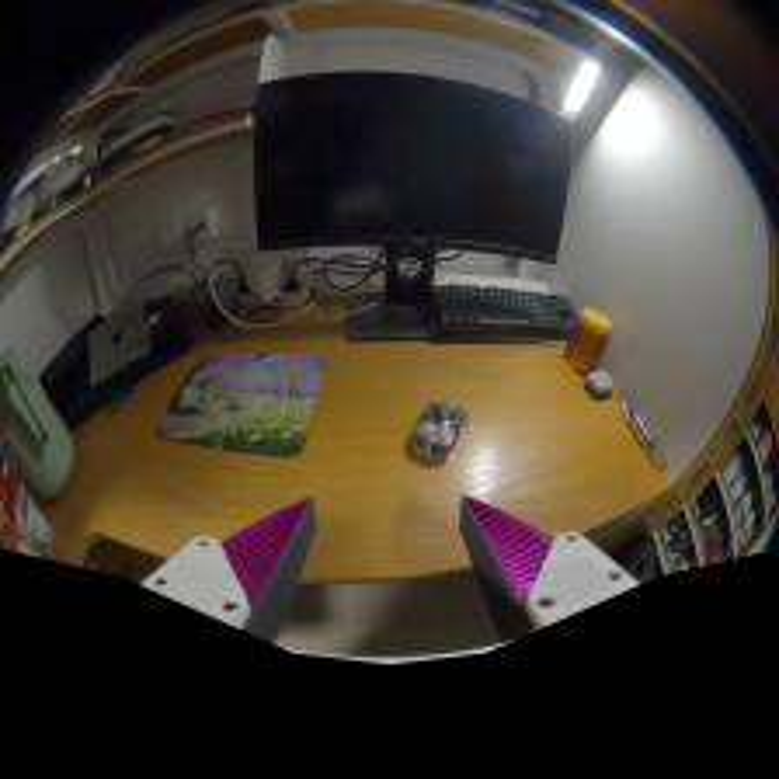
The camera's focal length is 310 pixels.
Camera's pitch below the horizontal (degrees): 43
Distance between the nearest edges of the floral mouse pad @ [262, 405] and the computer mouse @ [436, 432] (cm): 14
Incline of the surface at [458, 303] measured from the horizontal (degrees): 14
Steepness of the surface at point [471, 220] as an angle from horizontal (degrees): 87
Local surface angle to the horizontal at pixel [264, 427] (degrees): 2
